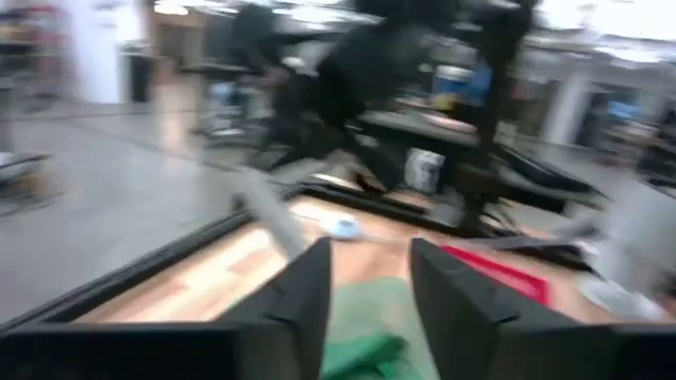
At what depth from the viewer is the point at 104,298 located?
363 mm

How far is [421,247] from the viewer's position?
97mm

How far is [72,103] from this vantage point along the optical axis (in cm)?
401.4

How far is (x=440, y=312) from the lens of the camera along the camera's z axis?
0.266 feet

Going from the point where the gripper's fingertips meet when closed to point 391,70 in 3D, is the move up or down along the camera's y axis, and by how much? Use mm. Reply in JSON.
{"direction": "up", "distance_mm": 101}

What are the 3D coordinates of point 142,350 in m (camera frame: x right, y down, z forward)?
(-0.020, 0.016, 0.035)

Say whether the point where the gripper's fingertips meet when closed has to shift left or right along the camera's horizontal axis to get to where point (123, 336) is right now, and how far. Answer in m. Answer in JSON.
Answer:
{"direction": "left", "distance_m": 0.032}

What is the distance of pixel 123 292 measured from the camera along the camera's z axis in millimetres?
382

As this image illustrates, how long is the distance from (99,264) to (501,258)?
1.889m

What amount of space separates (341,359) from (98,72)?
492.0 centimetres

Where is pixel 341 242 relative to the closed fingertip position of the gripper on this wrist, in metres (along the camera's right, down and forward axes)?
(-0.009, 0.066, 0.480)

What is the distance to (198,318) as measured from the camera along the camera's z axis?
365mm

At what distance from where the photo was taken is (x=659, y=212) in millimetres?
452

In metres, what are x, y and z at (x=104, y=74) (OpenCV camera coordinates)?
(-2.830, -1.415, 4.034)

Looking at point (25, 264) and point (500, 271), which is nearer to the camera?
point (500, 271)

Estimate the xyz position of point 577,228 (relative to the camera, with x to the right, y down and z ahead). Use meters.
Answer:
(0.444, 0.067, 0.637)

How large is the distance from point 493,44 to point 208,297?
1.752 feet

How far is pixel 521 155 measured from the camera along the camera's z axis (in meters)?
1.090

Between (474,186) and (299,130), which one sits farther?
(474,186)

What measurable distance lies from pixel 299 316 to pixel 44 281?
80.35 inches

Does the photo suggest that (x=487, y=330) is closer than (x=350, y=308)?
Yes

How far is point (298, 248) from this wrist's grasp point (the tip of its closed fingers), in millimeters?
119

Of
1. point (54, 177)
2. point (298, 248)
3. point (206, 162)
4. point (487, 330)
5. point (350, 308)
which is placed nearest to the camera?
point (487, 330)

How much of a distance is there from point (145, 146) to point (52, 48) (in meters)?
1.542

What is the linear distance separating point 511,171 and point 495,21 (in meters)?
0.672

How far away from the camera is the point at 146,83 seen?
4.264 metres

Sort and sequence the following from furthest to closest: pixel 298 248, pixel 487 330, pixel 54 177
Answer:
pixel 54 177 → pixel 298 248 → pixel 487 330
